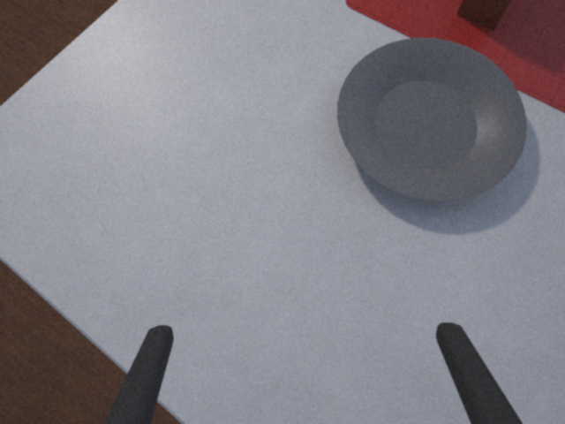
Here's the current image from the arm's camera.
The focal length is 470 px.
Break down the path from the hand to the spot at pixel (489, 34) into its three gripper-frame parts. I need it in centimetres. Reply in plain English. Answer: 17.7 centimetres to the right, 2.9 centimetres up and 34.2 centimetres forward in the hand's frame.
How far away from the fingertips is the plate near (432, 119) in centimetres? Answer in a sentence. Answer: Distance is 30.0 centimetres.
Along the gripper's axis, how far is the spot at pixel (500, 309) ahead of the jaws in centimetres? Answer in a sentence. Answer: I'd say 16.6 centimetres.
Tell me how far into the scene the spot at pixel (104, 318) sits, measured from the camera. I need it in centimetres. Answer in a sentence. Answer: I'd say 33.6 centimetres.
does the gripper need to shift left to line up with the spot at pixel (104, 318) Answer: yes
